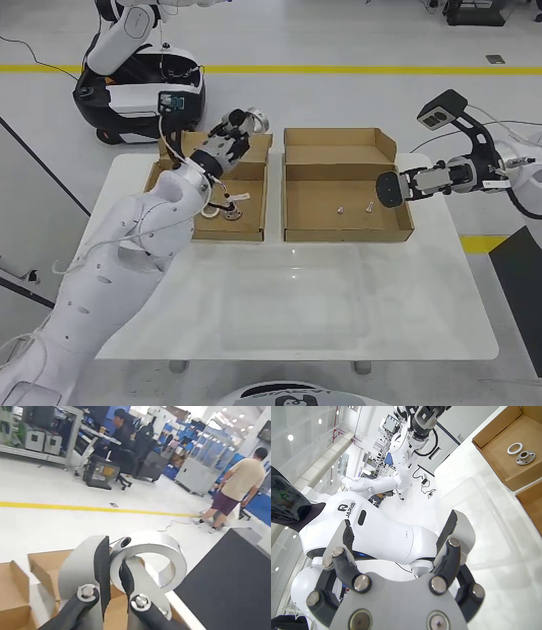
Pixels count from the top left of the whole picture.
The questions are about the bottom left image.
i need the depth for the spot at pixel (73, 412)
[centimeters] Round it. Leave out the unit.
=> 281
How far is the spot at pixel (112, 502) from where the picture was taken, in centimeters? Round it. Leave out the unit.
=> 298
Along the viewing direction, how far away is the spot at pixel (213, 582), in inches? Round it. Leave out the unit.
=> 46
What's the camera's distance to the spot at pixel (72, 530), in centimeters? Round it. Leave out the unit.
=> 193
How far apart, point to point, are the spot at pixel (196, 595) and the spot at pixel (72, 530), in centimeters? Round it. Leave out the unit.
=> 136
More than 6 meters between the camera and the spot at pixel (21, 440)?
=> nope
